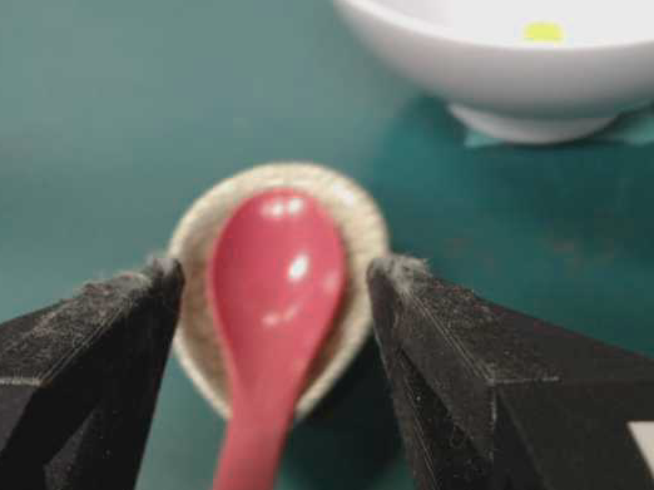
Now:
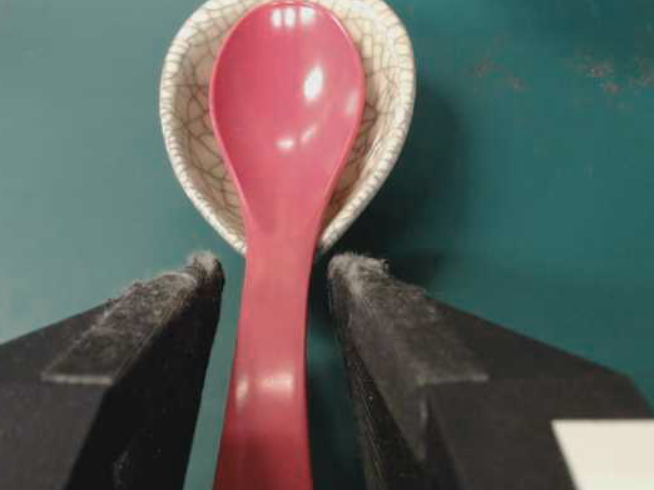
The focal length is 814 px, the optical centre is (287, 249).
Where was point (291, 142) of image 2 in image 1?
[276, 318]
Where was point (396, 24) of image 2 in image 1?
[373, 211]
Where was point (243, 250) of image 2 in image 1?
[228, 416]
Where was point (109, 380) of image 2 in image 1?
on the gripper
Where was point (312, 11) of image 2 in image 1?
[299, 201]
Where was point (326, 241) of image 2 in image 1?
[301, 409]
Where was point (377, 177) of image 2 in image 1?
[348, 350]
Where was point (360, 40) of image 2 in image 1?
[340, 225]
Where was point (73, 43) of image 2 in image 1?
[98, 222]
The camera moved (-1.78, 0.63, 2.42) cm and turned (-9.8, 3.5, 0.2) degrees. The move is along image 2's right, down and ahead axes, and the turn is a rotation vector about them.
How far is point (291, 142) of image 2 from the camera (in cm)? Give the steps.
Same point in image 1: (276, 318)
Lens distortion: small
With the camera's turn undone = (276, 318) rotated by (9.8, -3.5, -0.2) degrees = (226, 179)
Disparity in x = 226 − 291 = -65 px
Pixels from centre = 226 − 287 = -61 px
Depth = (focal length × move right − pixels from centre × move ahead) / disparity = (814 × (-1.78) − (-61) × 2.42) / (-65) = (-1448.92 − (-147.62)) / (-65) = -1301.3 / (-65) = 20.0 cm
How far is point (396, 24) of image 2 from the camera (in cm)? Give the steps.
Same point in image 1: (373, 211)
Lens distortion: small
With the camera's turn undone = (373, 211) rotated by (9.8, -3.5, -0.2) degrees = (324, 69)
Disparity in x = 324 − 396 = -72 px
Pixels from centre = 324 − 287 = 37 px
Depth = (focal length × move right − pixels from centre × move ahead) / disparity = (814 × (-1.78) − 37 × 2.42) / (-72) = (-1448.92 − 89.54) / (-72) = -1538.46 / (-72) = 21.4 cm
